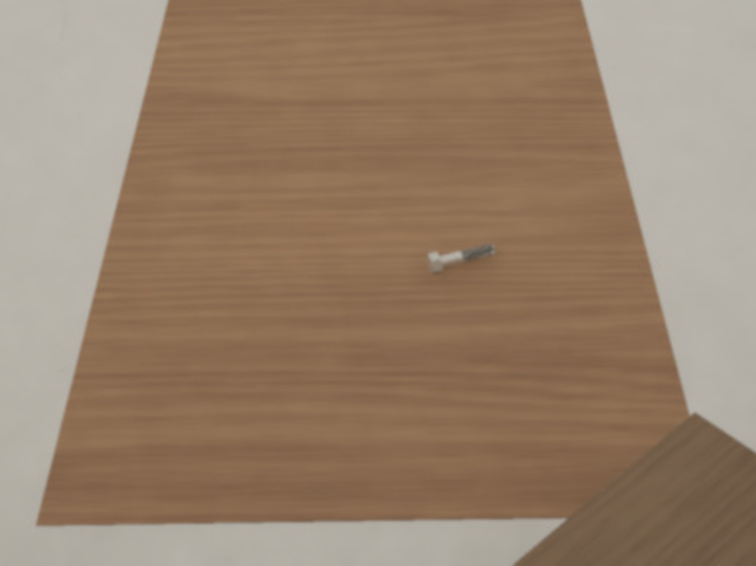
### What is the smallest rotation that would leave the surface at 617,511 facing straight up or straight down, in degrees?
0°

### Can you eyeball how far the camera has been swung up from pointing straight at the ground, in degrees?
48°

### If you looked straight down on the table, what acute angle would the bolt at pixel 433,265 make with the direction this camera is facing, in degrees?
71°

